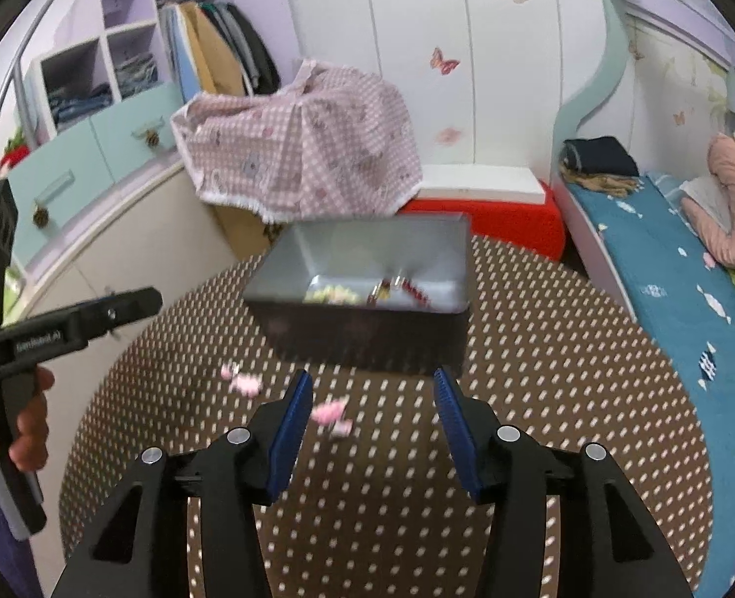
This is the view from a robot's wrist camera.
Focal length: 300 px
> Between point x=474, y=505 and point x=238, y=405, which is further from where the shot was taken?
It would be point x=238, y=405.
> In this image, is point x=480, y=321 over 130 millimeters away from the camera? (Y/N)
Y
> Identify whichever of point x=444, y=278 and point x=616, y=249 lies farther from the camera.
Point x=616, y=249, by depth.
> Depth of point x=397, y=63 from the viewer? Use mm.
I'd estimate 1032 millimeters.
